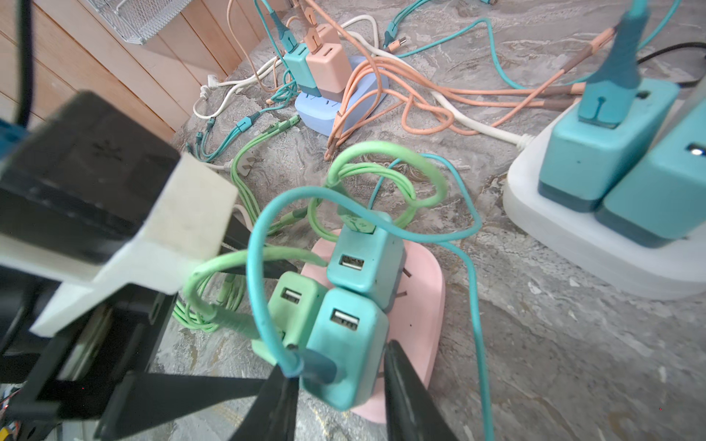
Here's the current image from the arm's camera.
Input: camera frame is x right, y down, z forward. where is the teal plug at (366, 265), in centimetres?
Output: (1.4, 2.2, 11.6)
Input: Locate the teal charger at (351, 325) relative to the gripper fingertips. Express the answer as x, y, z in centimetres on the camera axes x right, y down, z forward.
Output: (0.8, -0.7, 0.9)
